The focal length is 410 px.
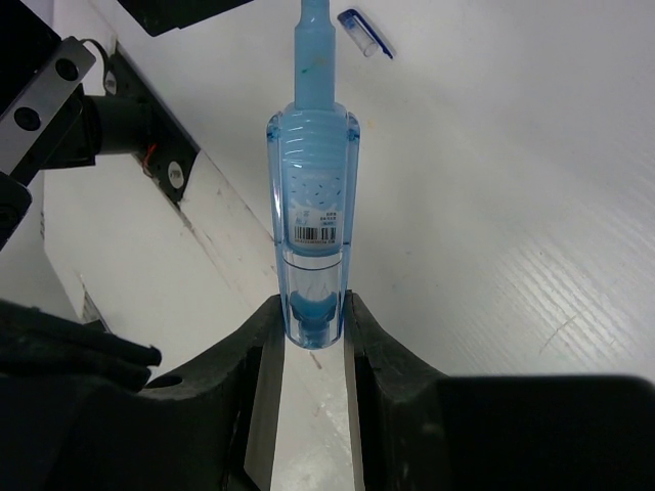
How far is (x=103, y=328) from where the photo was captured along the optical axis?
0.75 meters

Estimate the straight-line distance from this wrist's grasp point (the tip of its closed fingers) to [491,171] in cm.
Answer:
13.7

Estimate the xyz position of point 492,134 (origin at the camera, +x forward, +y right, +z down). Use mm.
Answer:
(220, 89, -62)

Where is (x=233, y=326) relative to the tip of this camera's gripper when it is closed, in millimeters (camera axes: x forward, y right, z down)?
(297, -100, 67)

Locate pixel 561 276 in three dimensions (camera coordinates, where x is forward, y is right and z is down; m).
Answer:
(0.213, 0.123, 0.015)

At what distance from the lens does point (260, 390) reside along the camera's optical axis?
0.295 feet

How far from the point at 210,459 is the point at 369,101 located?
248 millimetres

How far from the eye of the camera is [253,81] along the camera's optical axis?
0.34 metres

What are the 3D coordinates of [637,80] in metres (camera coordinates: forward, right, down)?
(0.175, 0.134, -0.073)

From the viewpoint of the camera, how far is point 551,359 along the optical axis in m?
0.23

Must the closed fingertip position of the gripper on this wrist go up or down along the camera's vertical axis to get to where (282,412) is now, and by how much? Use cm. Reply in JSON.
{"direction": "down", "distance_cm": 15.1}

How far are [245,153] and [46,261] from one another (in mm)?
878

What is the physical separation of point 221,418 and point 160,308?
560mm

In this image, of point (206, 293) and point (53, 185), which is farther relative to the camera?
point (53, 185)

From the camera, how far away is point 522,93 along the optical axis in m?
0.21

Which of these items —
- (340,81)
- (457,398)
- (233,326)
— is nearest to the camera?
(457,398)

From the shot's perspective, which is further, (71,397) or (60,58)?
(60,58)

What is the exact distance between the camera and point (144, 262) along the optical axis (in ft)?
1.88

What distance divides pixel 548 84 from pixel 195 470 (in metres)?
0.22

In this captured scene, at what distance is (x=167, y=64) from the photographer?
418mm

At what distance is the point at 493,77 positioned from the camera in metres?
0.21

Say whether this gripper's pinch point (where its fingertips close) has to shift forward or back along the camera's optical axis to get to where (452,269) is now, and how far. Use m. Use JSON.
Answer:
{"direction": "forward", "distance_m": 0.105}

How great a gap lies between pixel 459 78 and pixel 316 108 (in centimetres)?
14.9

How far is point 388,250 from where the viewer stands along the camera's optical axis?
28.4 centimetres

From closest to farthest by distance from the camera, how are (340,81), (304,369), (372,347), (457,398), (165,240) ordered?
(457,398) → (372,347) → (340,81) → (304,369) → (165,240)

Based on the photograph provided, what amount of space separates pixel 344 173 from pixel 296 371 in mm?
300

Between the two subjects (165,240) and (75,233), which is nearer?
(165,240)
